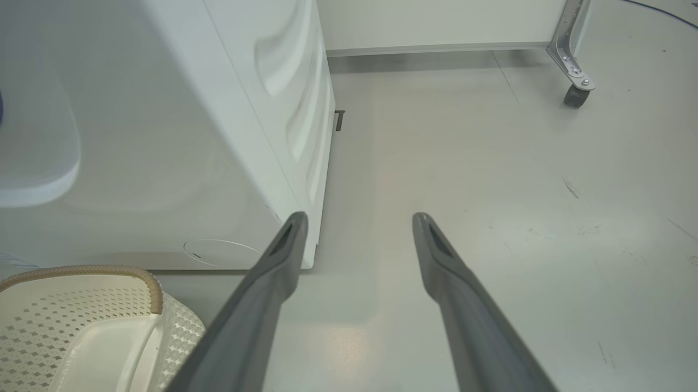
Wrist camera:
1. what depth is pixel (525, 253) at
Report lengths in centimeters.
40.7
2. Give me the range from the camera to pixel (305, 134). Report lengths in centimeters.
38.4
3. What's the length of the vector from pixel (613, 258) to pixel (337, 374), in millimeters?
437
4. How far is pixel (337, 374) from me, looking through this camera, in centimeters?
33.6
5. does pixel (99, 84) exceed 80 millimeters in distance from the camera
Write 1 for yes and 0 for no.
1
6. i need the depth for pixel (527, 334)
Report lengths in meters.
0.339
